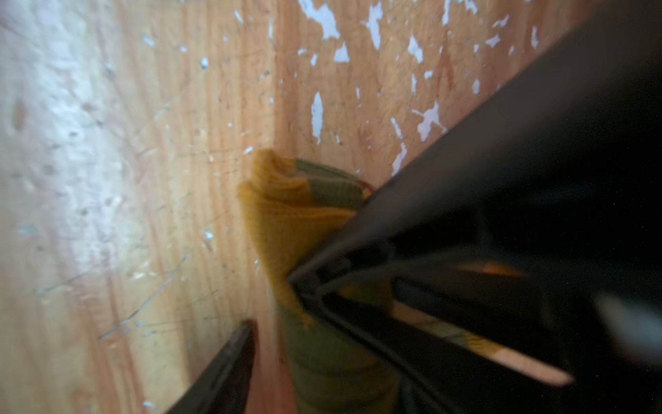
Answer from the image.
the surface at x=202, y=116 distance from lens (metres): 0.073
range to the surface at x=174, y=260 (metres): 0.079
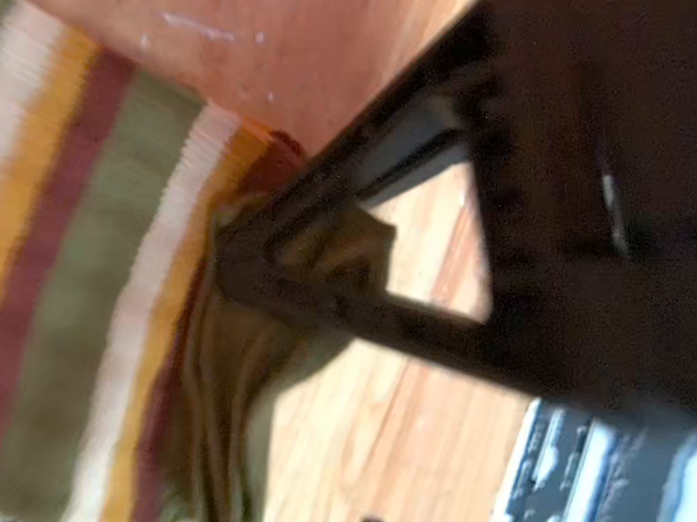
the surface at x=544, y=134 distance from lens (metres): 0.096
range to the surface at x=433, y=17 (metres): 0.197
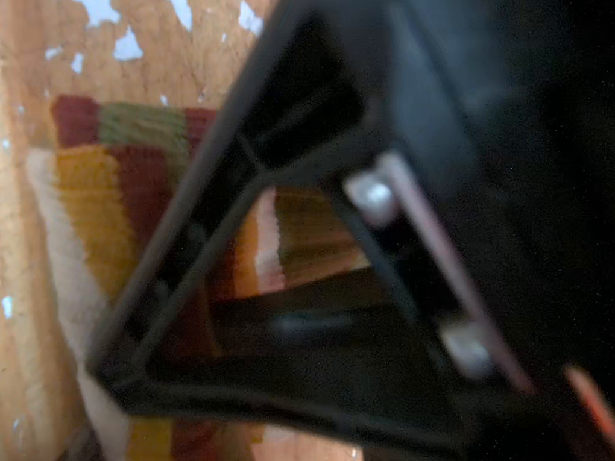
the surface at x=21, y=428 distance from lens (metres): 0.083
range to the surface at x=266, y=245 (metres): 0.112
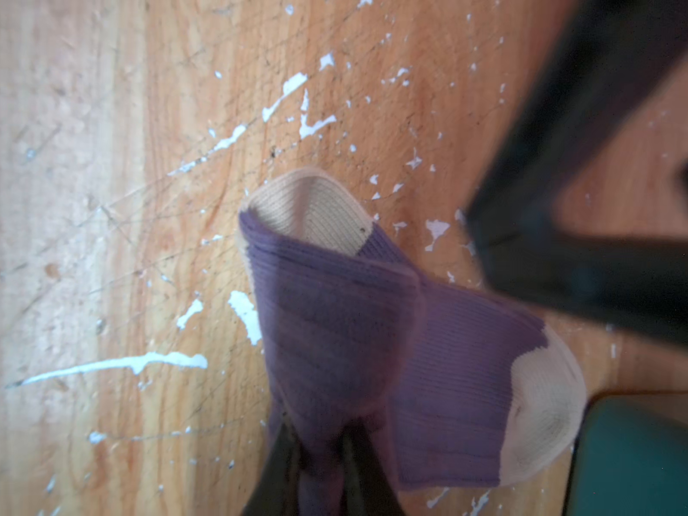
the surface at x=239, y=452 distance from lens (metres): 0.109
range to the surface at x=649, y=170 (metres): 0.220
